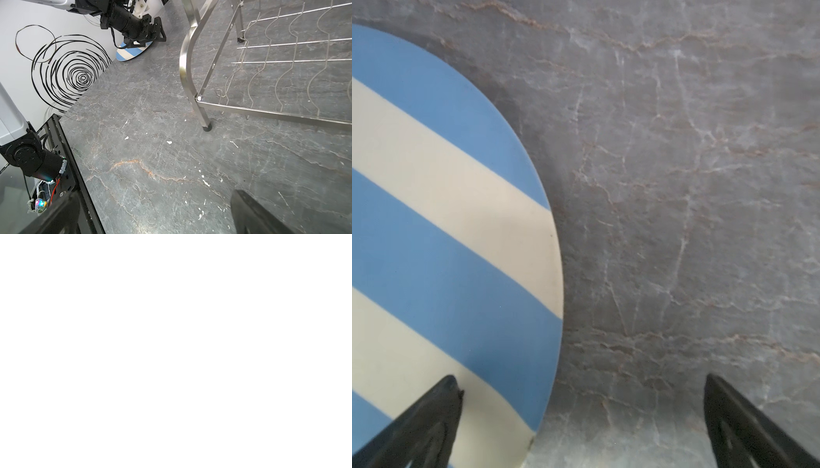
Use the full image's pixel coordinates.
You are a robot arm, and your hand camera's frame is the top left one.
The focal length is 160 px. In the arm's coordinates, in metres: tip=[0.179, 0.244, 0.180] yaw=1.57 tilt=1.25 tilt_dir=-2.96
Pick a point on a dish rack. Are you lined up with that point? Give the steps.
Dish rack: pixel (187, 65)
Where the gripper would land if lowered straight down: (217, 231)
Gap right in the image ~ 0.033 m, ignoring height (the point only appears left of the landing spot because of the viewpoint)
Gap up in the image ~ 0.158 m
Image right, in the arm's axes = (cos(yaw), sin(yaw)) = (cos(1.57), sin(1.57)) = (0.001, 1.000)
Image up, in the arm's axes = (-sin(yaw), cos(yaw)) = (-1.000, 0.001)
Move = gap right * image right + gap up * image up = 0.033 * (0.001, 1.000) + 0.158 * (-1.000, 0.001) = (-0.158, 0.033) m
New position = tip + move = (0.179, 0.244) + (-0.158, 0.033) = (0.021, 0.277) m
Length of the move = sqrt((-0.158)**2 + 0.033**2) = 0.161 m
Lined up (within 0.02 m)? 0.161 >= 0.02, so no
